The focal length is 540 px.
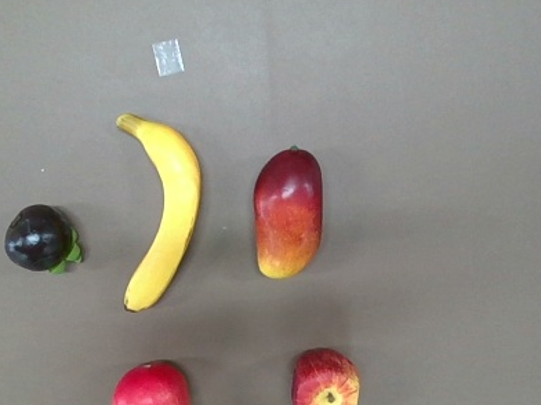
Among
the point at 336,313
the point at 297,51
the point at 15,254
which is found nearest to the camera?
the point at 15,254

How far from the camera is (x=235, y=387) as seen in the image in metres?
0.55

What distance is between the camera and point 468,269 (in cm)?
54.8

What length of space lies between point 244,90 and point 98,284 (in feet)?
0.79

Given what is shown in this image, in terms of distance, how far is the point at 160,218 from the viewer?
0.53m

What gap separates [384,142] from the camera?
527 mm

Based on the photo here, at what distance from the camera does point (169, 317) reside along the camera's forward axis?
0.54 metres

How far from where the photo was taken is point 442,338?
0.56 meters

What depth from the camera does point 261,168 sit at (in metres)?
0.52

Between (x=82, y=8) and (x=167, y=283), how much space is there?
10.45 inches

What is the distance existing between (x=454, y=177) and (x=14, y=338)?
1.564ft

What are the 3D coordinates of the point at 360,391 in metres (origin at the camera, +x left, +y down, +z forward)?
(-0.096, 0.203, 0.562)

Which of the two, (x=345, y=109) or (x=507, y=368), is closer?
(x=345, y=109)

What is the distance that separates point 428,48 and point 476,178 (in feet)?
0.43

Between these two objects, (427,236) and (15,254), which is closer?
(15,254)

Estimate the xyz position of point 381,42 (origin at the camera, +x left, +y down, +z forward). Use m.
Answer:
(-0.101, -0.146, 0.515)

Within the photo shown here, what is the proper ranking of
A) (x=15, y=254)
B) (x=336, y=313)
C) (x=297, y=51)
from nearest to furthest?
(x=15, y=254)
(x=297, y=51)
(x=336, y=313)

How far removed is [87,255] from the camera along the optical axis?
1.725 ft

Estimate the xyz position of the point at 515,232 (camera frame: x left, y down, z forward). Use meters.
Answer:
(-0.241, 0.030, 0.545)

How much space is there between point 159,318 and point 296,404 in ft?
0.53

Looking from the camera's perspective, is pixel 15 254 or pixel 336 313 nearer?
pixel 15 254

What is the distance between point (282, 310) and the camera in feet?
1.79

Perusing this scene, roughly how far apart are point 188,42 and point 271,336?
301 millimetres
